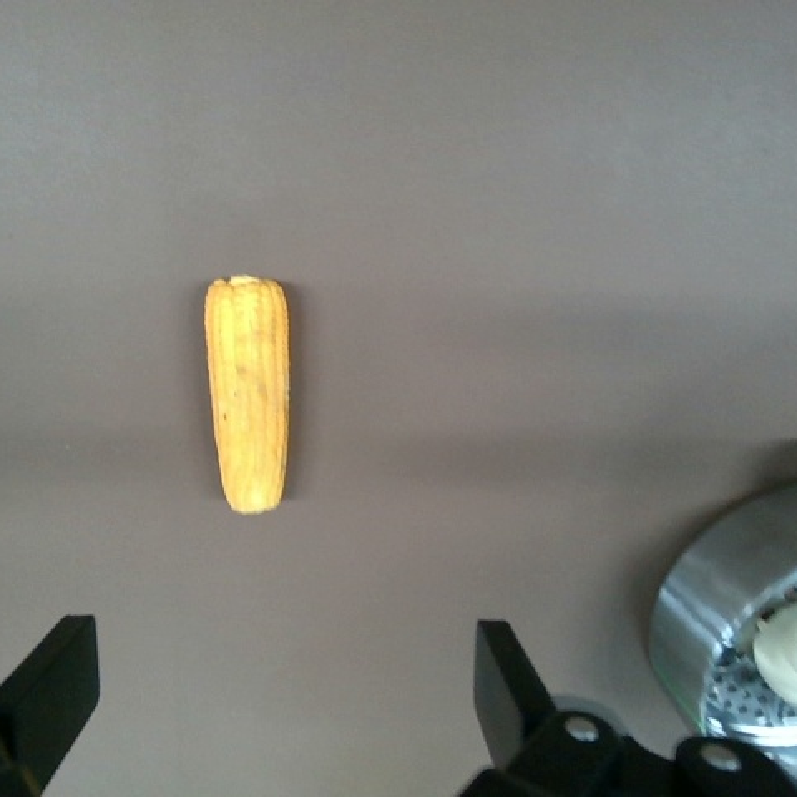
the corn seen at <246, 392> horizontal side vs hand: left
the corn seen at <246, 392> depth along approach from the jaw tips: 23.7 cm
